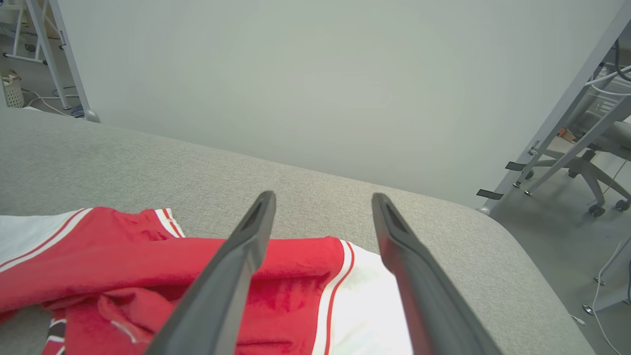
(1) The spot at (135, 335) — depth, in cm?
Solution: I'd say 14.6 cm.
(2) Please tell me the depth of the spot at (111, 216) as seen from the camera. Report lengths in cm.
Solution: Roughly 24.5 cm from the viewpoint.
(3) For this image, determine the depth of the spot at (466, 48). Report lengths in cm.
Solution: It's about 46.1 cm away.
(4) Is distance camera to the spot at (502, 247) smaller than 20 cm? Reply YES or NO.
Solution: NO.
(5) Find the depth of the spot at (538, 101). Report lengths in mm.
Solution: It's roughly 490 mm from the lens.
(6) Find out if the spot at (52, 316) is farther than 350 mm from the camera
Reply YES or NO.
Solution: NO.
